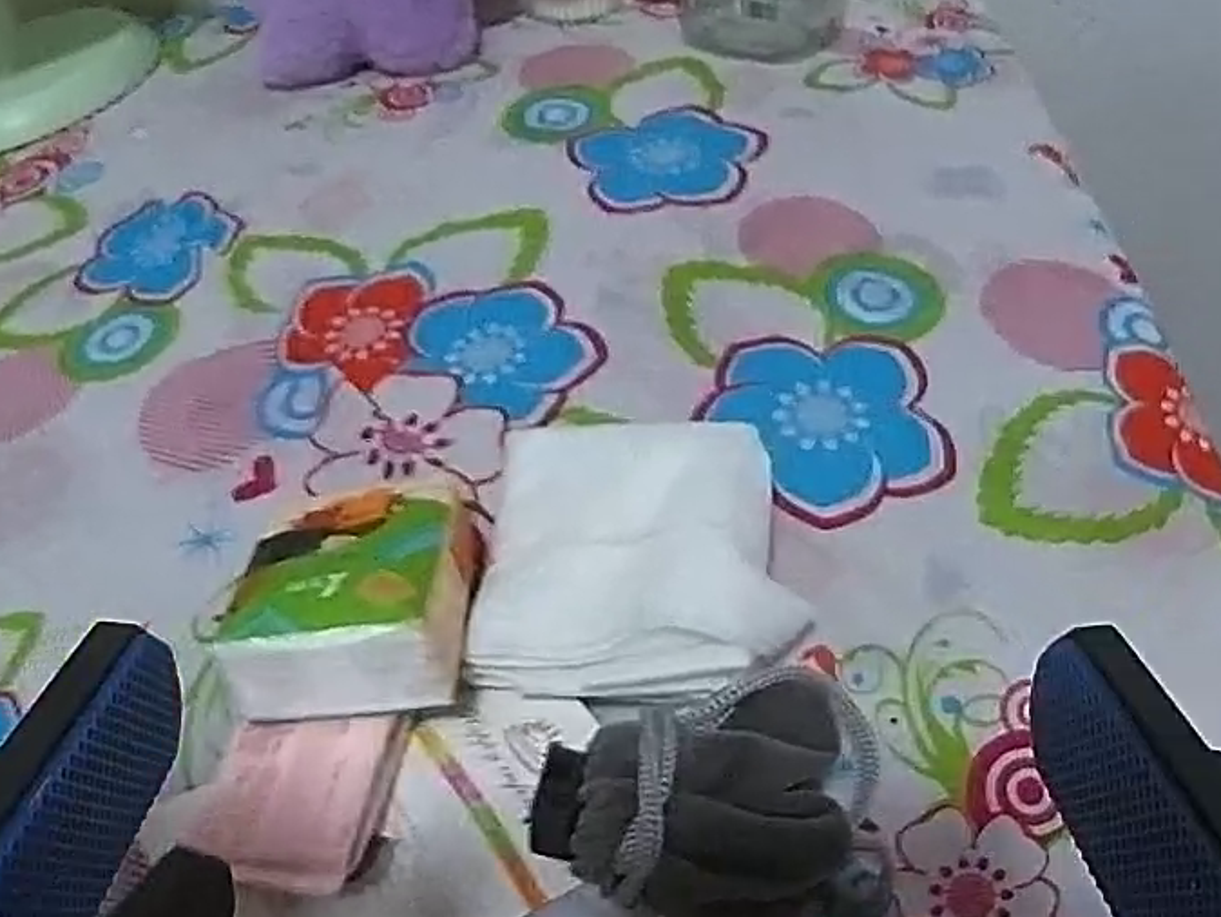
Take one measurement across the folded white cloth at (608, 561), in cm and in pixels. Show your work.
Actual span ≈ 6.9 cm
Edge pixels: (488, 564), (769, 559)
Span in the image = √((769 − 488)² + (564 − 559)²) = 281 px
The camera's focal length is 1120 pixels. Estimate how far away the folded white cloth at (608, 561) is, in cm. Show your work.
Depth = focal length × actual span ÷ span in the image = 1120 × 6.9 ÷ 281 = 27.5 cm
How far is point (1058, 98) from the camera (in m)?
0.69
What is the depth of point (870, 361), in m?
0.36
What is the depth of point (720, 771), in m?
0.21
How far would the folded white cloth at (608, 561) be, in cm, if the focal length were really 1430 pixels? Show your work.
Depth = focal length × actual span ÷ span in the image = 1430 × 6.9 ÷ 281 = 35.1 cm
